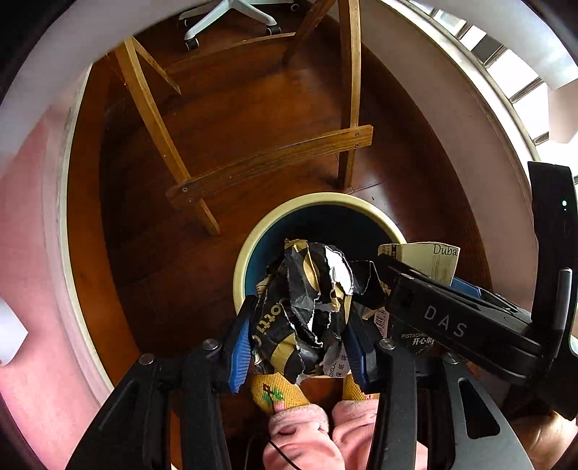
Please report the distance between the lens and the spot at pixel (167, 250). about 49.3 cm
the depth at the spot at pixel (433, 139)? about 52.7 cm
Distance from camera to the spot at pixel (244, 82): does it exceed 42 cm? yes
